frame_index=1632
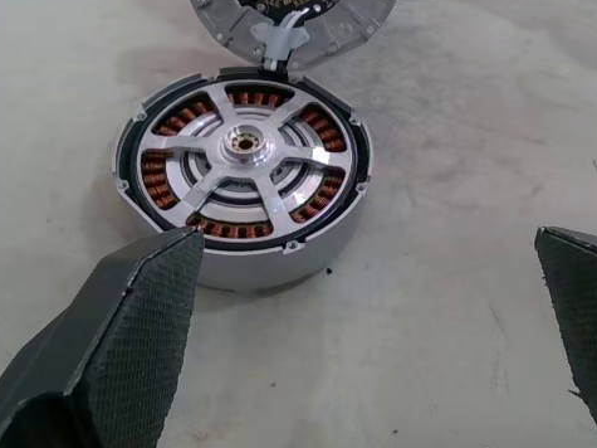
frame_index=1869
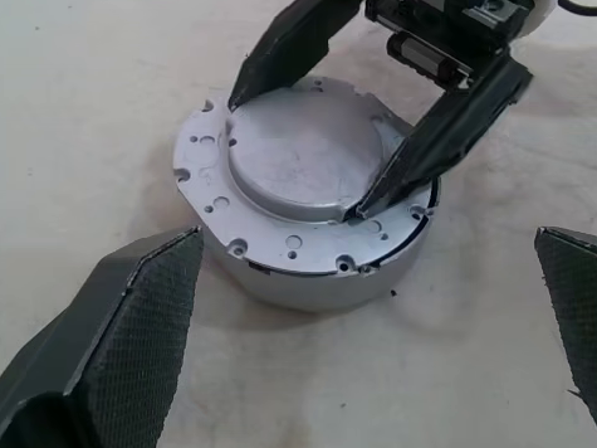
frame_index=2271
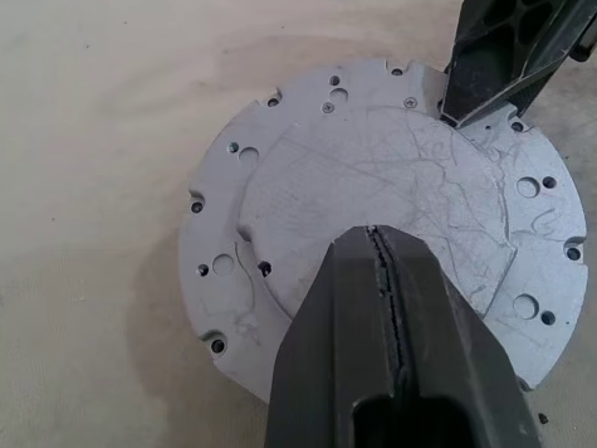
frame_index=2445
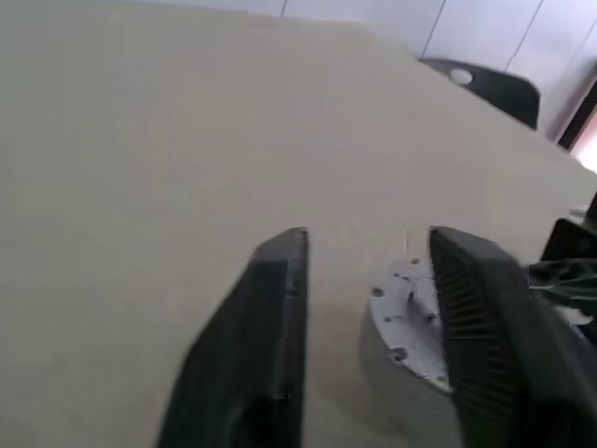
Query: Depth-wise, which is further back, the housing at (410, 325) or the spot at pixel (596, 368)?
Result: the housing at (410, 325)
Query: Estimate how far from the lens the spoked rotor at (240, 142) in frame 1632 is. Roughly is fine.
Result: 15 cm
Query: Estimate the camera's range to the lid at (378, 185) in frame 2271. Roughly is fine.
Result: 11 cm
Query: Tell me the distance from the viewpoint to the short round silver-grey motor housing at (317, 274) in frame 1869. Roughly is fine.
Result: 15 cm
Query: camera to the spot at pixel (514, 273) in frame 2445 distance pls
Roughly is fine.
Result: 7 cm
